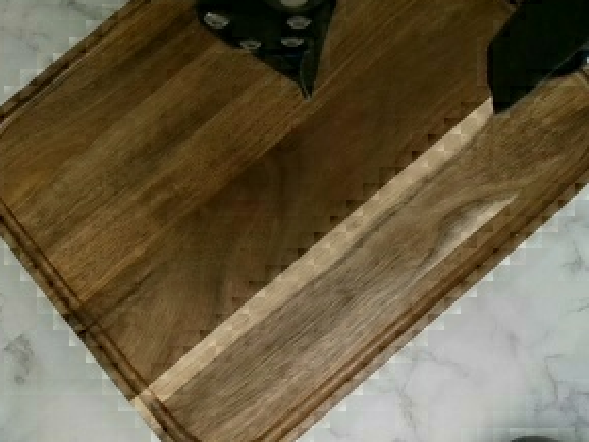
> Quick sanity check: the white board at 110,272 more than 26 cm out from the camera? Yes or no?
I don't see any white board in this image.
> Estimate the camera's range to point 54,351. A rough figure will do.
I'd say 44 cm.
